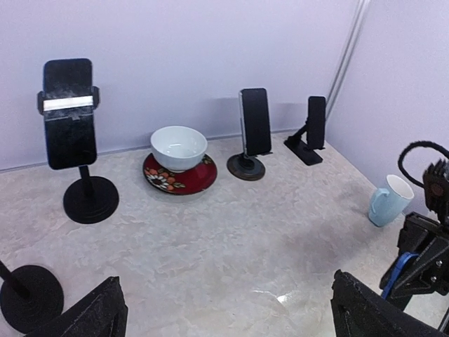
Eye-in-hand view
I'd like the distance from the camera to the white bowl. approx. 54.4 centimeters
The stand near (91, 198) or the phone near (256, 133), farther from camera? the phone
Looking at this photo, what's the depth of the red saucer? approx. 51.1 centimeters
